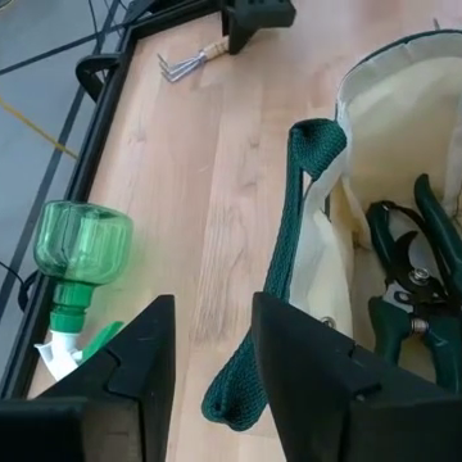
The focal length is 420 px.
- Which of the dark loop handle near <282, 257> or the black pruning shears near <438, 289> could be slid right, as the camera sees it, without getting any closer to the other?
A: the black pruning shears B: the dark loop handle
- A
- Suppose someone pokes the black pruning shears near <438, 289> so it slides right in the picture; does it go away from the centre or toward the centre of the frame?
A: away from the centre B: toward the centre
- A
